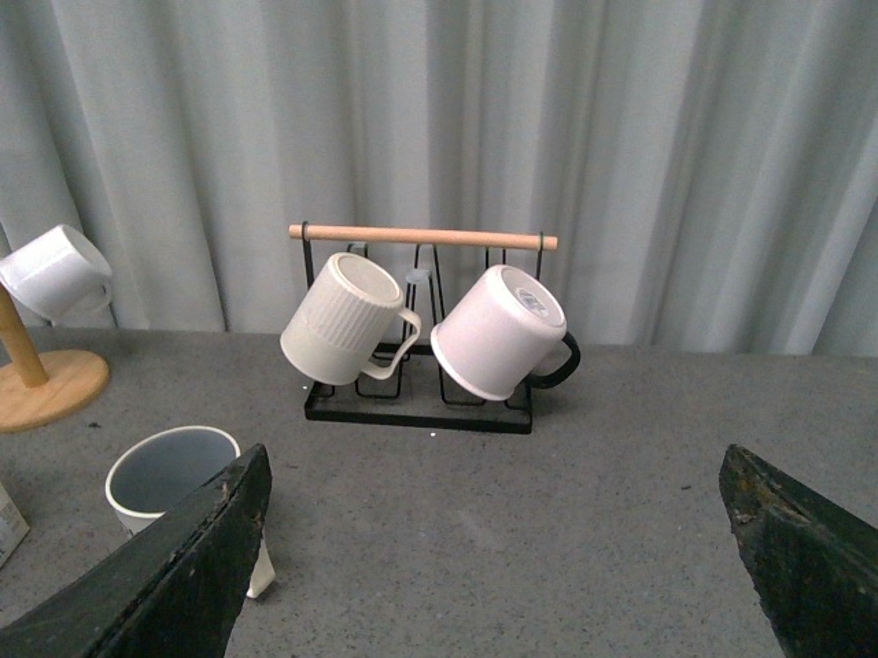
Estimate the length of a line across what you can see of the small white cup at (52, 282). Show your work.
Real size ≈ 8.4 cm
Edge pixels: (20, 302), (100, 254)
Size in the image = √((100 - 20)² + (302 - 254)²) = 93 px
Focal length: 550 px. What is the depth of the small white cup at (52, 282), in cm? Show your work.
Depth = focal length × real size / size in the image = 550 × 8.4 / 93 = 49.7 cm
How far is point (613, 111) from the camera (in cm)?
58.6
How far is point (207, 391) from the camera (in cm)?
59.3
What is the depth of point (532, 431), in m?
0.55
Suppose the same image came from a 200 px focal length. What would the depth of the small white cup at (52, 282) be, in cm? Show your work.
Depth = focal length × real size / size in the image = 200 × 8.4 / 93 = 18.1 cm
